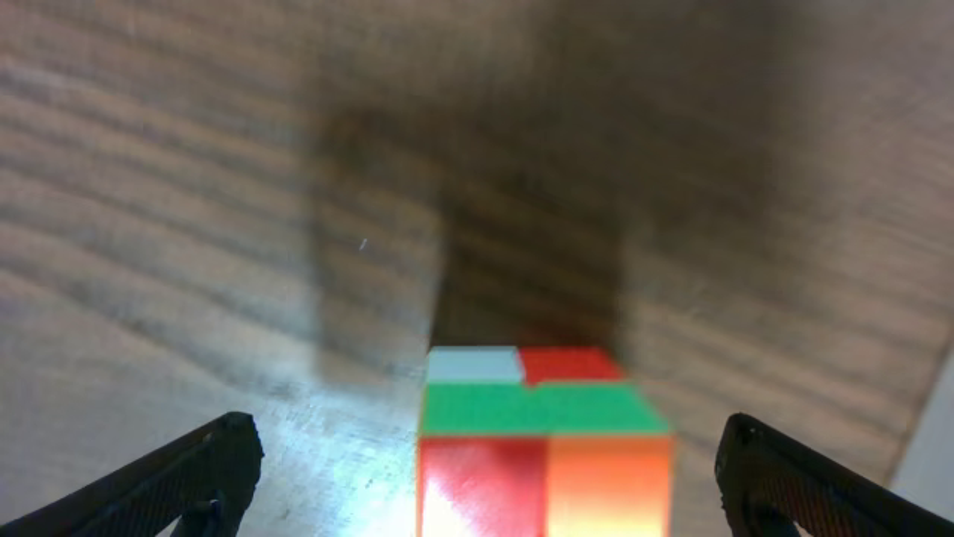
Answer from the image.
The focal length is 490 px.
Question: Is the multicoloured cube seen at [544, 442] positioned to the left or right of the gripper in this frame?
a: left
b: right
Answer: b

